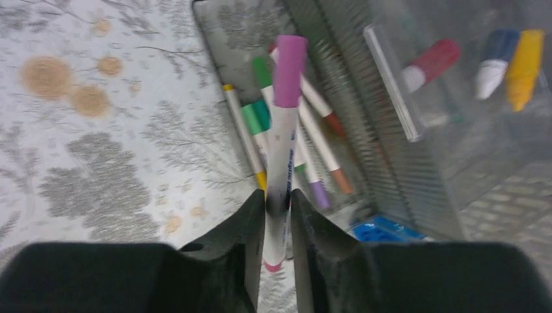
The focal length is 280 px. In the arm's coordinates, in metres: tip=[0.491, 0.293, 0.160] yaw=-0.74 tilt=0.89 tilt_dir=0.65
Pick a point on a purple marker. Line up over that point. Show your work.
Purple marker: pixel (292, 44)
Spot straight below the gripper: (277, 194)
Error right in the image ≈ -0.004 m
Error up in the image ≈ 0.060 m
Image right, in the arm's axes = (cos(yaw), sin(yaw)) = (cos(-0.74), sin(-0.74)) = (0.738, -0.674)
Image up, in the arm's axes = (-sin(yaw), cos(yaw)) = (0.674, 0.738)
Move = error right × image right + error up × image up = -0.004 × (0.738, -0.674) + 0.060 × (0.674, 0.738) = (0.037, 0.047) m
Goal = tip + move = (0.491, 0.293) + (0.037, 0.047) = (0.528, 0.340) m
Length of the move = √(0.037² + 0.047²) = 0.060 m
Already lined up (within 0.02 m)? 0.060 ≥ 0.02, so no
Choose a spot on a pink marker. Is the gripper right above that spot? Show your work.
Pink marker: pixel (437, 59)
Spot straight below the gripper: (277, 194)
Error right in the image ≈ 0.126 m
Error up in the image ≈ 0.091 m
Image right, in the arm's axes = (cos(yaw), sin(yaw)) = (cos(-0.74), sin(-0.74)) = (0.738, -0.674)
Image up, in the arm's axes = (-sin(yaw), cos(yaw)) = (0.674, 0.738)
Move = error right × image right + error up × image up = 0.126 × (0.738, -0.674) + 0.091 × (0.674, 0.738) = (0.154, -0.018) m
Goal = tip + move = (0.491, 0.293) + (0.154, -0.018) = (0.645, 0.275) m
Length of the move = √(0.154² + (-0.018)²) = 0.155 m
Lined up (within 0.02 m)? 0.155 ≥ 0.02, so no
